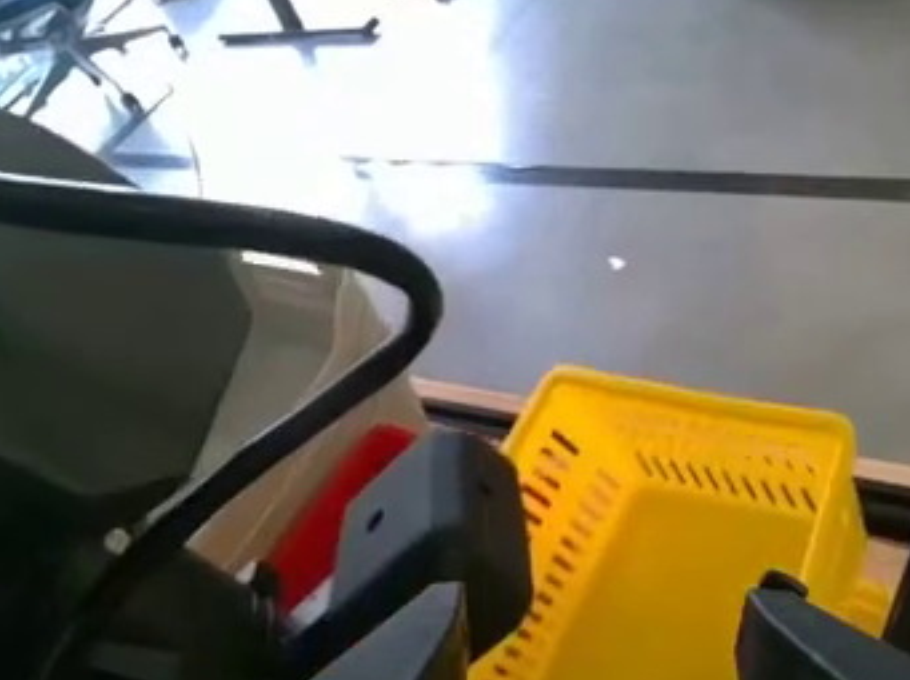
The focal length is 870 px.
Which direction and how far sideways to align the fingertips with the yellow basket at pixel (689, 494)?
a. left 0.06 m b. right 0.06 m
b.

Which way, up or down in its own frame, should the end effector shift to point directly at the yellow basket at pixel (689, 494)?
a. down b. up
a.

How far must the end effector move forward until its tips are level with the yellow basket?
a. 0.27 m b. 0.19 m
a.

